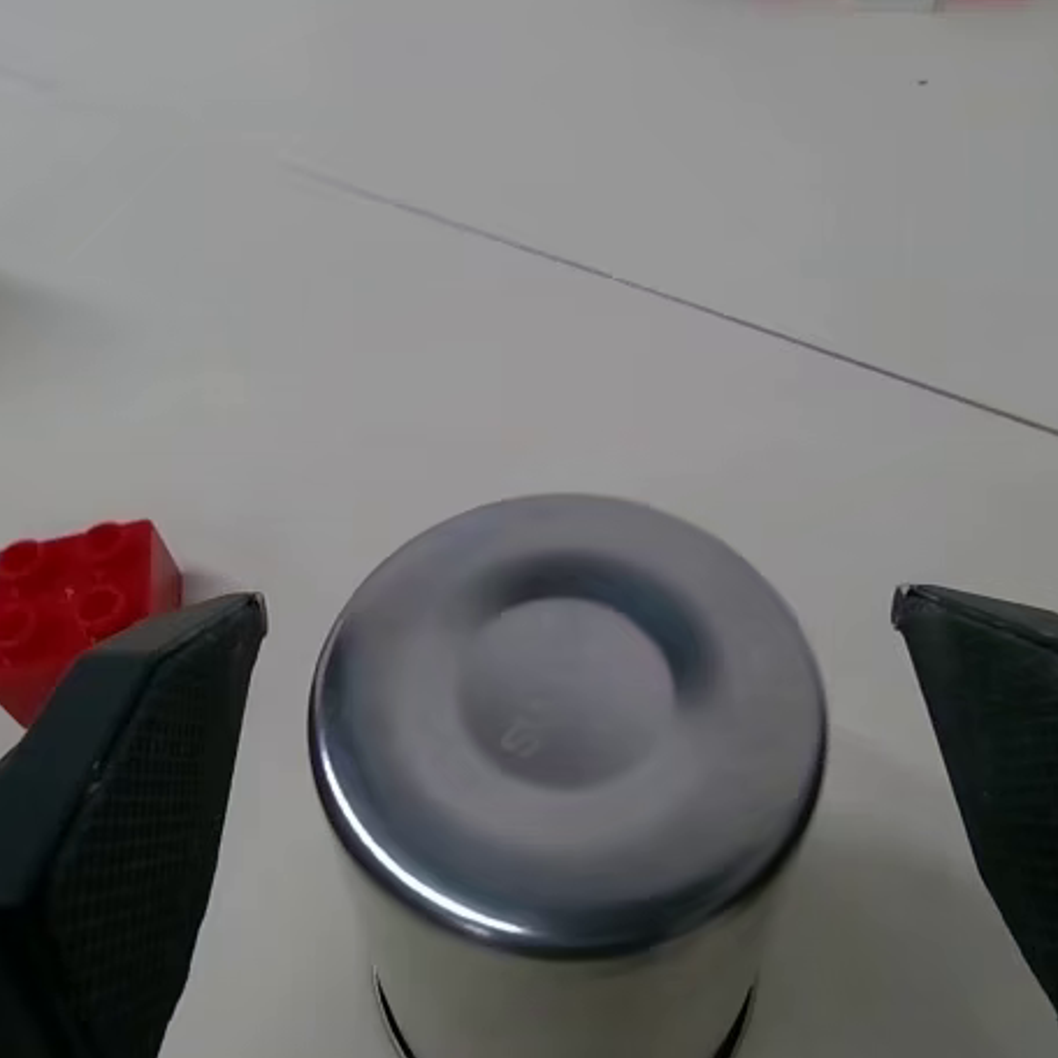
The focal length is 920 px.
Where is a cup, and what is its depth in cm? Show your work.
Location: (567, 780)
Endpoints: (321, 794), (817, 794)
Size in pixels = 817 − 321 = 496 px
True size ≈ 4.7 cm
Depth = focal length × true size ÷ size in pixels = 920 × 4.7 ÷ 496 = 8.7 cm
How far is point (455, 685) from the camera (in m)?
0.089
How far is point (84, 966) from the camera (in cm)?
6.1
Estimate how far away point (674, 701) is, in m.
0.087
